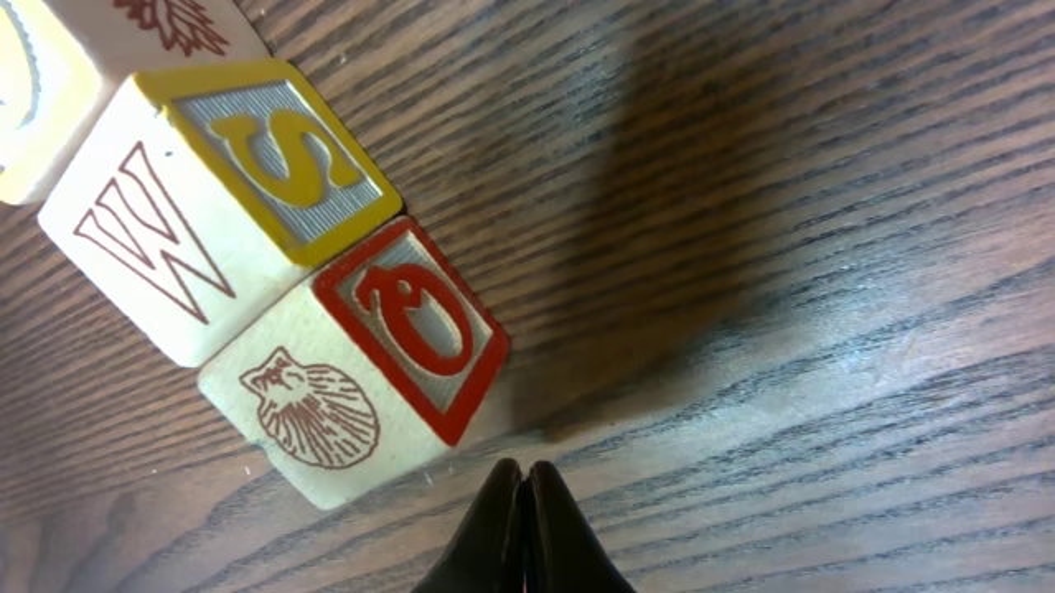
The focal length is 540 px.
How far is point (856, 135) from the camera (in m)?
0.070
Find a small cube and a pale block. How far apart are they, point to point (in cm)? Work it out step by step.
Small cube: pixel (404, 368), depth ≈ 7.7 cm
Pale block: pixel (78, 43), depth ≈ 6.0 cm
Gap in the image plane ≈ 5.2 cm
Depth gap = 7.7 - 6.0 = 1.7 cm
Distance = √(gap in the image plane² + depth gap²) = √(5.2² + 1.7²) = 5.5 cm
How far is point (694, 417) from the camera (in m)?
0.094
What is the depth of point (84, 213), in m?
0.072
